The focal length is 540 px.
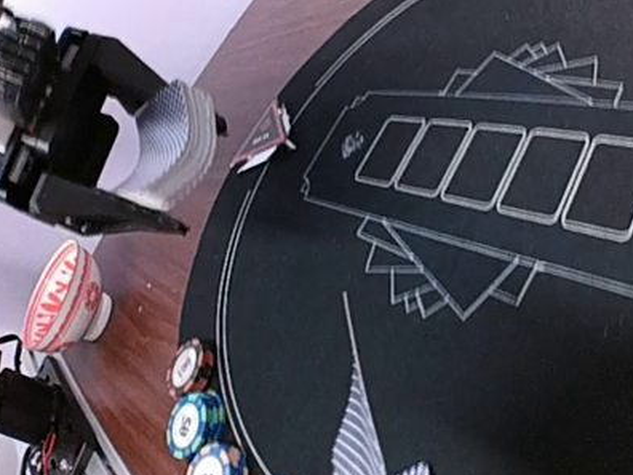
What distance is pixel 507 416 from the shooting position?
19.0cm

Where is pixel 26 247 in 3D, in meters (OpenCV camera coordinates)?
(-0.369, 0.014, 0.624)

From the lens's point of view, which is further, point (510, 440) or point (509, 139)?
point (509, 139)

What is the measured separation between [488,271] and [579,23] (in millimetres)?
153

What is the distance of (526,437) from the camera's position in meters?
0.180

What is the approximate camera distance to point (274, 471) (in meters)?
0.257

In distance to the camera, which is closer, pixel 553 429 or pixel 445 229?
pixel 553 429

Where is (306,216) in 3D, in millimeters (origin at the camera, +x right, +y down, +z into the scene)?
(-6, -13, 340)

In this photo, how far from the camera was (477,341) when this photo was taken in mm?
215

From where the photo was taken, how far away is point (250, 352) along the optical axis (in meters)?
0.315

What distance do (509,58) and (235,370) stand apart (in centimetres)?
24.2

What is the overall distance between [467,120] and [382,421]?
0.164 meters

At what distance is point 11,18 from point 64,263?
0.360 metres

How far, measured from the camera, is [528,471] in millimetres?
173

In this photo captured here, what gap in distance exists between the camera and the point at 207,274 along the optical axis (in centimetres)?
39.3

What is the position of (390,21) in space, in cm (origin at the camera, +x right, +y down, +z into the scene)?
(5.5, -16.6, 39.3)

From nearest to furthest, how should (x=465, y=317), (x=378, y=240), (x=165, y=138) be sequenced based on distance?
(x=465, y=317)
(x=165, y=138)
(x=378, y=240)

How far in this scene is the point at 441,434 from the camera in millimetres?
205

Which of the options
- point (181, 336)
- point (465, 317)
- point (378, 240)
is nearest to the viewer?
point (465, 317)

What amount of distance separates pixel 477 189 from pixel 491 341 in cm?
8.0

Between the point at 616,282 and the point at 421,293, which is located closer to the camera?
the point at 616,282

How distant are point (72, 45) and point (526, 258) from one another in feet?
0.829

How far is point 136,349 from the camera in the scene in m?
0.425
